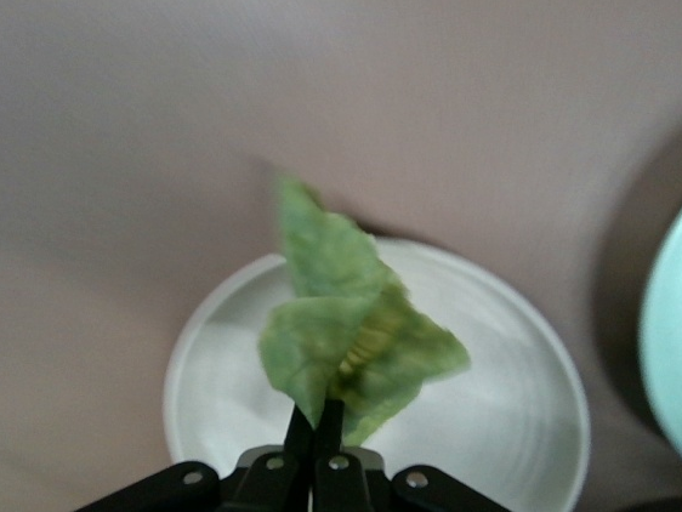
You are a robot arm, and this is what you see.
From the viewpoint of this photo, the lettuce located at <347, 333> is 150 millimeters away.
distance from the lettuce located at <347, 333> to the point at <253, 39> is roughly 139 millimeters
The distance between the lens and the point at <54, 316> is 258 millimeters.
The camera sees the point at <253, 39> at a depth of 208 millimeters.
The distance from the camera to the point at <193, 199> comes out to 230 millimeters.
